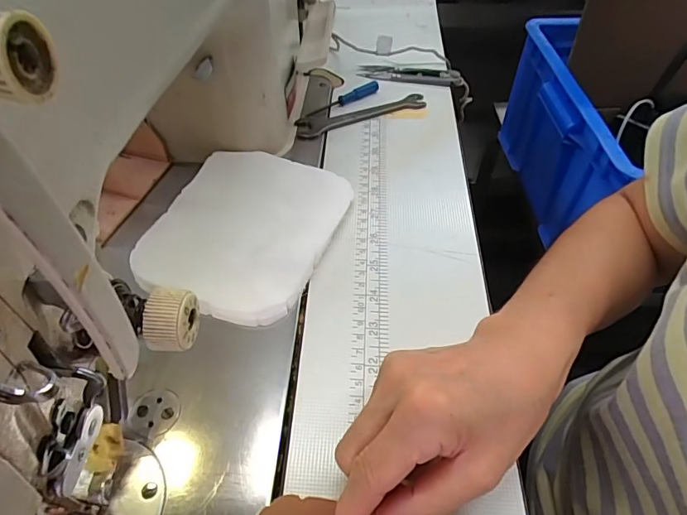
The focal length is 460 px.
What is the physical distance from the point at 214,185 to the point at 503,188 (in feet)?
2.846

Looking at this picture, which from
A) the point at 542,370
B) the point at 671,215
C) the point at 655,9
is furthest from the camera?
the point at 655,9

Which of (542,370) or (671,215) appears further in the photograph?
(671,215)

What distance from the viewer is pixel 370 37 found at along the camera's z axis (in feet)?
1.884

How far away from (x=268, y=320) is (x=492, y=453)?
150 millimetres

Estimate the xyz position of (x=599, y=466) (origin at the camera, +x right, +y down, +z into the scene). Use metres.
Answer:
(0.149, 0.122, 0.269)

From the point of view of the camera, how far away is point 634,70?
0.790 meters

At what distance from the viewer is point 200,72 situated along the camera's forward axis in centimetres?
32.2

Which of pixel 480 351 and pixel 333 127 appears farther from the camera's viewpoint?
pixel 333 127

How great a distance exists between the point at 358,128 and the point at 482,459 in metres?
0.307

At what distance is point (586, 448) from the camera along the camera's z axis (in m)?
0.285

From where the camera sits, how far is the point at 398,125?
1.412 feet

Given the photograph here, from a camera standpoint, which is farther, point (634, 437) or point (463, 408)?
point (634, 437)

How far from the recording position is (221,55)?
321 mm

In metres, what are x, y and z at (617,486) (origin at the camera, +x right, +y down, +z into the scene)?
(0.148, 0.124, 0.250)

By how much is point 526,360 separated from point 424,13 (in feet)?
1.698

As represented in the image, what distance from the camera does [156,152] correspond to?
38.1cm

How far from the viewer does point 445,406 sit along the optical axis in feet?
0.607

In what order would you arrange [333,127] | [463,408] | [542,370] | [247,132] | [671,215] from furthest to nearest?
[333,127]
[247,132]
[671,215]
[542,370]
[463,408]

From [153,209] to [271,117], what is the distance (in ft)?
0.388

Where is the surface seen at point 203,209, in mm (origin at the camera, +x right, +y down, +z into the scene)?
(-102, -35, 335)

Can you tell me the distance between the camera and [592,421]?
27.8 centimetres

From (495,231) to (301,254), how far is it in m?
0.941
